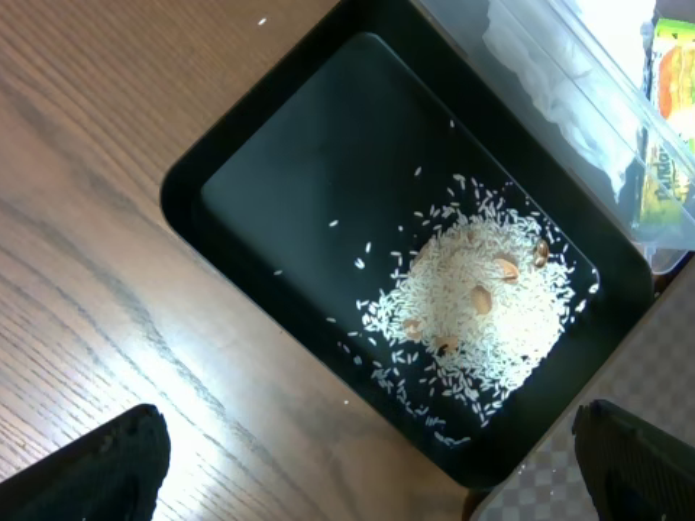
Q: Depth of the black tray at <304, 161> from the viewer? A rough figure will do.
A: About 302 mm.
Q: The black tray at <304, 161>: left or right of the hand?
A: Hmm, left.
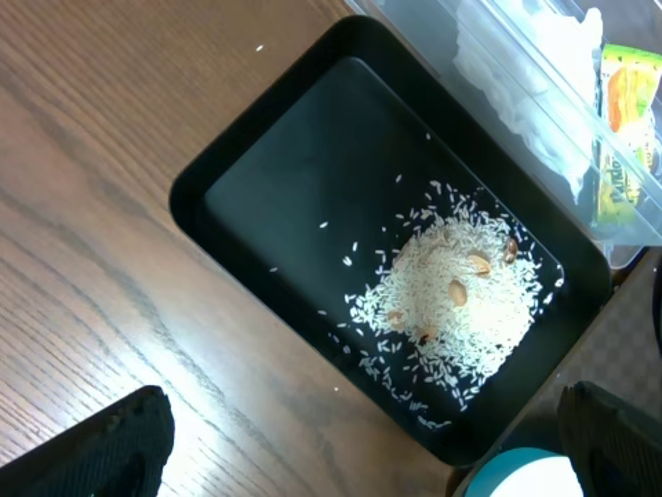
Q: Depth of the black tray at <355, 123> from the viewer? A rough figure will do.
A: About 332 mm.
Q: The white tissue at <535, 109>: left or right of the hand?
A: Hmm, right.
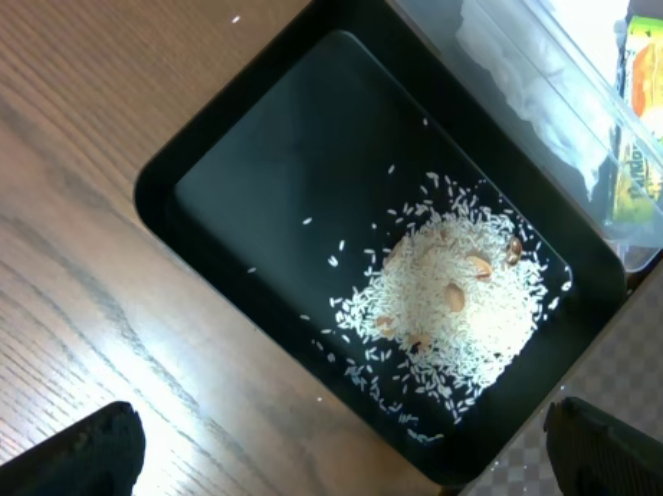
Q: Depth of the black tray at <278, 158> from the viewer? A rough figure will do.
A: About 300 mm.
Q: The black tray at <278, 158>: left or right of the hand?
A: Hmm, left.
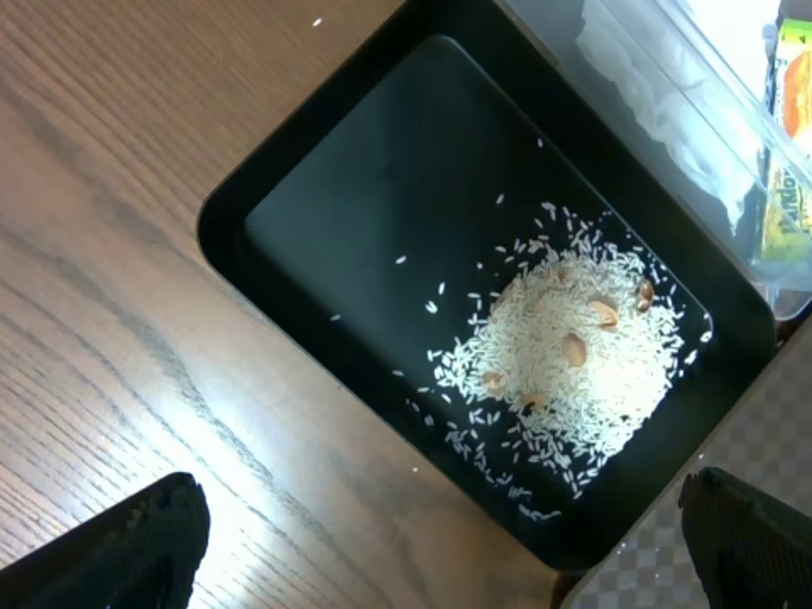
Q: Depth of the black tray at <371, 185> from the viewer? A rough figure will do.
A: About 300 mm.
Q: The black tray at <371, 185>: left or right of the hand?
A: Hmm, left.
